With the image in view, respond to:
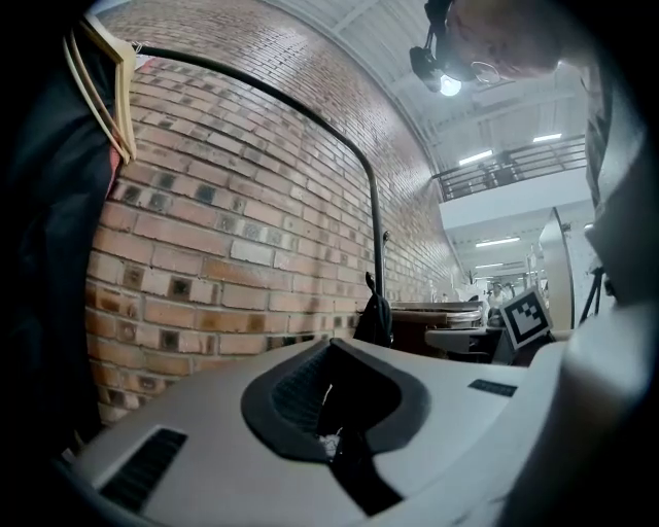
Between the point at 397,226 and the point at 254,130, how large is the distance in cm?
103.5

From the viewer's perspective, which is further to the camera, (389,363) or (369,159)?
(369,159)

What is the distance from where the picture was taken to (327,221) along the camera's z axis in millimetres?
602

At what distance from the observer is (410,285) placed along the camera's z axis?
3.672 ft

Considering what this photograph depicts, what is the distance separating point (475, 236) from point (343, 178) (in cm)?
466.3

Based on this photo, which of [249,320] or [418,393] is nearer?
[418,393]

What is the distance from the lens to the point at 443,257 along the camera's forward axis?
96.33 inches

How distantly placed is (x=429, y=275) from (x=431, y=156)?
465.7 centimetres

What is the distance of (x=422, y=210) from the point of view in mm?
1754

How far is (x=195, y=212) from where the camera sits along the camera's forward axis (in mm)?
302

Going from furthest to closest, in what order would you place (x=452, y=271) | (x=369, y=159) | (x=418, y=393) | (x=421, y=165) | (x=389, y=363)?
1. (x=452, y=271)
2. (x=421, y=165)
3. (x=369, y=159)
4. (x=389, y=363)
5. (x=418, y=393)

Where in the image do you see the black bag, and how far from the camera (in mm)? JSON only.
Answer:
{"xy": [373, 320], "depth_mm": 339}

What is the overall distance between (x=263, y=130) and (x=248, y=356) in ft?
2.425

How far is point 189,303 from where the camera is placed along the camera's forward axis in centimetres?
27.8

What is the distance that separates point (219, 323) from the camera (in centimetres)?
31.6

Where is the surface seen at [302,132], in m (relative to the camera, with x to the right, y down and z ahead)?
(-0.125, -0.577, 0.563)

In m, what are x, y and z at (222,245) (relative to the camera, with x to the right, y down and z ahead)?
(-0.271, -0.043, 0.345)

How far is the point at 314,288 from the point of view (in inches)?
20.46
